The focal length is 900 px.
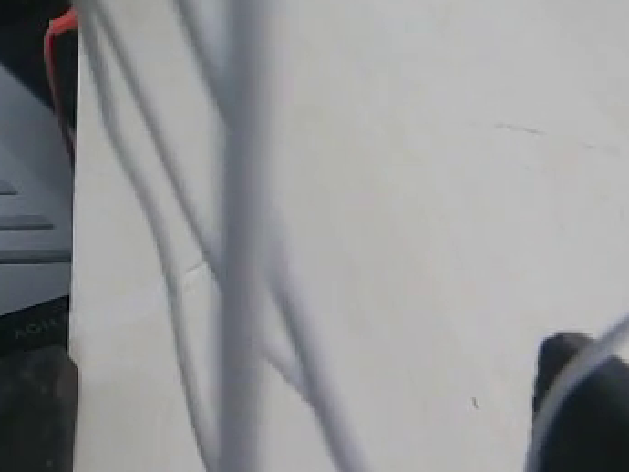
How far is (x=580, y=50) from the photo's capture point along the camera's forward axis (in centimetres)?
54.3

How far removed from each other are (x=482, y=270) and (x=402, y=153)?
0.337 ft

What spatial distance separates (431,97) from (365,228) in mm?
112

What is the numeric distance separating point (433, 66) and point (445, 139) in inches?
2.89

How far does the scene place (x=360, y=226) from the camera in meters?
0.485

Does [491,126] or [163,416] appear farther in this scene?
[491,126]

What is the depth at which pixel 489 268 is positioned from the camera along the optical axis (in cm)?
44.2

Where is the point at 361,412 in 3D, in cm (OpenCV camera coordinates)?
(2.1, 7.7, 40.3)

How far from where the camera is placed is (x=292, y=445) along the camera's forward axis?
1.312 feet

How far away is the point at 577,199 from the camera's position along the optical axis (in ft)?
1.510

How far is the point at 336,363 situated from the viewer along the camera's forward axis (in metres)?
0.426

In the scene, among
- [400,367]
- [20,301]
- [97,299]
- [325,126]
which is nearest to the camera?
[400,367]

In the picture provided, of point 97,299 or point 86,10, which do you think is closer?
point 97,299

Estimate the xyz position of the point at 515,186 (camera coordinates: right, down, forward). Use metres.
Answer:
(0.105, -0.026, 0.477)

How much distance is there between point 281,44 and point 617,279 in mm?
309

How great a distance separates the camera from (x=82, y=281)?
507 mm

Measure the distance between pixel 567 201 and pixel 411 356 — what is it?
11.9 cm

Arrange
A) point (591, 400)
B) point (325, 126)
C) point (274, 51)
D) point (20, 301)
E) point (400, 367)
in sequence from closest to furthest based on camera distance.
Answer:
1. point (591, 400)
2. point (400, 367)
3. point (325, 126)
4. point (274, 51)
5. point (20, 301)

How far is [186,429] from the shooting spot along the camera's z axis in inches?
16.51

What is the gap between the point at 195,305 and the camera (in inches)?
18.64

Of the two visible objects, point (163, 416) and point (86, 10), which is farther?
point (86, 10)

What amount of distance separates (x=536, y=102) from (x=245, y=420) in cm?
24.9

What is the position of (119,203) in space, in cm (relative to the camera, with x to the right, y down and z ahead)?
(-12.0, -2.0, 55.0)
